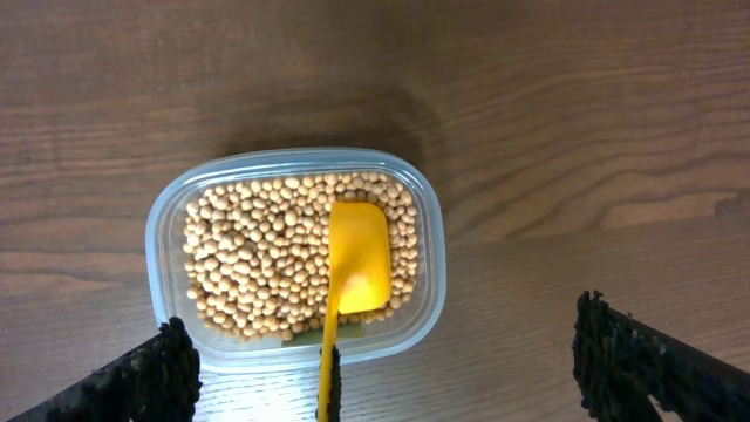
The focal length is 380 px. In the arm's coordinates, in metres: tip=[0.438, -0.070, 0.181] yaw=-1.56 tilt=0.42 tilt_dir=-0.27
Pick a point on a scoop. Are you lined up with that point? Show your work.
Scoop: pixel (358, 235)
Where the gripper would land: (345, 267)
Offset right in the image ≈ 0.006 m
Offset up in the image ≈ 0.018 m
Image right, in the arm's axes = (cos(yaw), sin(yaw)) = (cos(-1.56), sin(-1.56)) = (0.011, -1.000)
Image up, in the arm's axes = (-sin(yaw), cos(yaw)) = (1.000, 0.011)
Move = offset right × image right + offset up × image up = 0.006 × (0.011, -1.000) + 0.018 × (1.000, 0.011) = (0.018, -0.006) m
New position = tip + move = (0.438, -0.070) + (0.018, -0.006) = (0.456, -0.076) m
Distance to move = √(0.018² + (-0.006)²) = 0.019 m
Lined up (within 0.02 m)? 0.019 < 0.02, so yes
